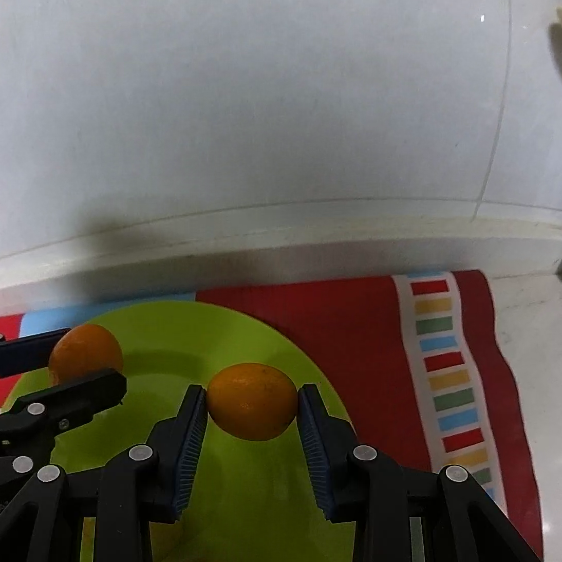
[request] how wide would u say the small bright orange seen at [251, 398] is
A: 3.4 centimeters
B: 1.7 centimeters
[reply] A
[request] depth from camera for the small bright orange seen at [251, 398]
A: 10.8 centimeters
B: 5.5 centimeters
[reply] A
